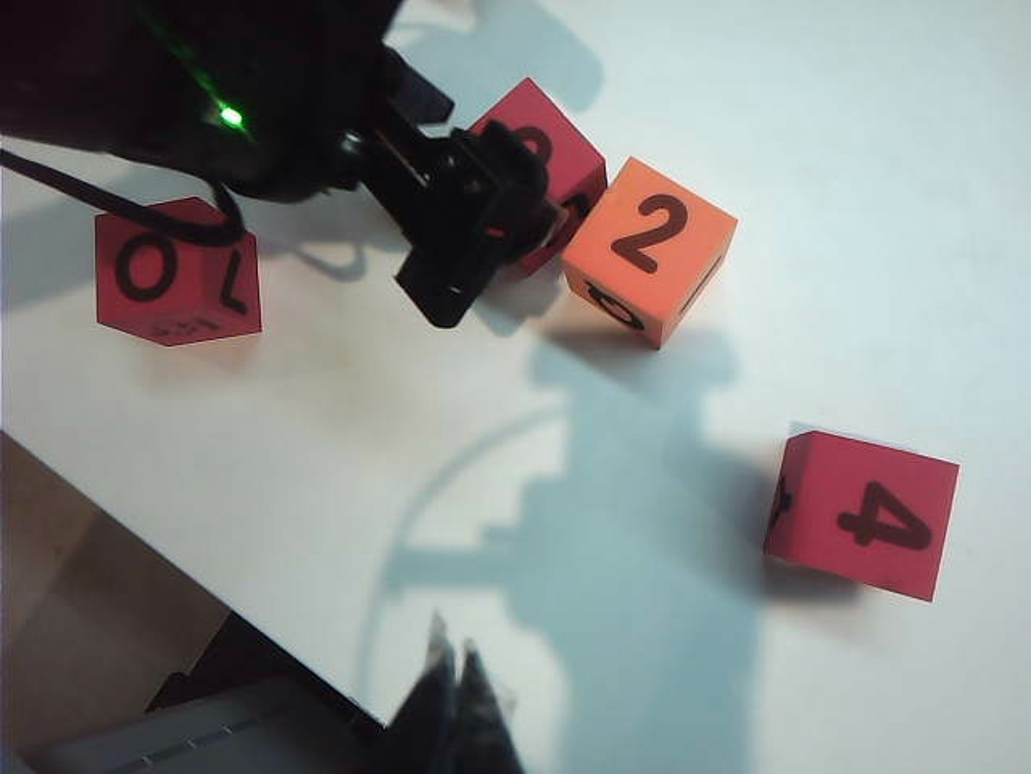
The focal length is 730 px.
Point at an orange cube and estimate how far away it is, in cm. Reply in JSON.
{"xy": [650, 245], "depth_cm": 29.0}
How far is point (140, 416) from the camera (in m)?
0.367
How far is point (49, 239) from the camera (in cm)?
39.0
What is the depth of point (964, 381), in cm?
31.3
